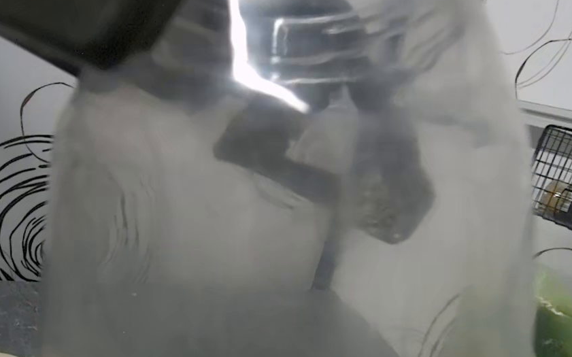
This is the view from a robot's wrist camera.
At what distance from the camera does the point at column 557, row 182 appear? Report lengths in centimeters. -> Around 48.7 cm.
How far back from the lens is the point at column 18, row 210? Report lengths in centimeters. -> Approximately 66.6 cm.
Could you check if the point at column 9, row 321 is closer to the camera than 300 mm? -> no
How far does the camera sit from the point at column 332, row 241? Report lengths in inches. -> It's roughly 2.3 in from the lens.
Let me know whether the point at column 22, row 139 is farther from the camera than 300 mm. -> yes
